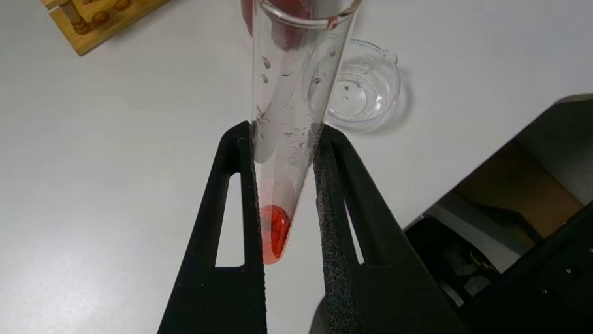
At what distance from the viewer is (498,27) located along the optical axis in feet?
1.553

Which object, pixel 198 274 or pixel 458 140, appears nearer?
pixel 198 274

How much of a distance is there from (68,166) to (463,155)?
1.287 ft

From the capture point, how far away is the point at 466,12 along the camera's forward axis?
47.8 cm

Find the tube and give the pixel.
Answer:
[303, 17]

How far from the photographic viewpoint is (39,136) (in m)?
0.413

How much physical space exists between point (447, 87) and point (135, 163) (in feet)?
1.074

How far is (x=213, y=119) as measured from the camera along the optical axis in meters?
0.427

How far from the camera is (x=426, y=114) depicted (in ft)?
1.442

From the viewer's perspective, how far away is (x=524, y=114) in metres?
0.444

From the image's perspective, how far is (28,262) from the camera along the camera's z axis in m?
0.376

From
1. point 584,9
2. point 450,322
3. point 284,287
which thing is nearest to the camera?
point 450,322

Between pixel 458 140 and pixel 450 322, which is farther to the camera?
pixel 458 140

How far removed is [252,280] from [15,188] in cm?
41.7

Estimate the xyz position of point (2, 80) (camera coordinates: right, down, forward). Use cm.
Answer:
(-32.6, -9.6, 43.0)

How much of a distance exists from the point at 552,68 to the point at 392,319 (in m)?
0.476

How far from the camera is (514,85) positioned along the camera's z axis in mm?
453

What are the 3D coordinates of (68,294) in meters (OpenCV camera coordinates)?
(-0.210, 0.118, 0.370)
